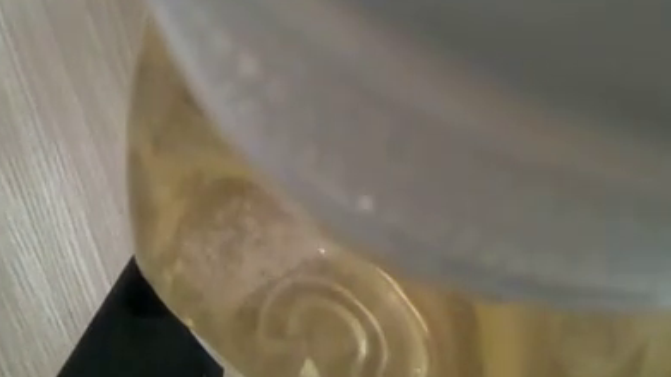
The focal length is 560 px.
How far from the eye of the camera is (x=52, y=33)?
1.184ft

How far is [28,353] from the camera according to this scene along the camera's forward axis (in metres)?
0.335

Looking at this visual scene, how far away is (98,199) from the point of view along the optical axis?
373 mm

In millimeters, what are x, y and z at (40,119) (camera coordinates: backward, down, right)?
(-351, -44, -187)

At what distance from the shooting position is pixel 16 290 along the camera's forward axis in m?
0.334

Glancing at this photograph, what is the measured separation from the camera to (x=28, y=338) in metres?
0.336

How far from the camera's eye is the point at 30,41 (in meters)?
0.350

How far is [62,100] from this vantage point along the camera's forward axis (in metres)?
0.361

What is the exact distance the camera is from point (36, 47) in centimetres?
35.3

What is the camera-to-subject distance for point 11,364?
1.077 ft
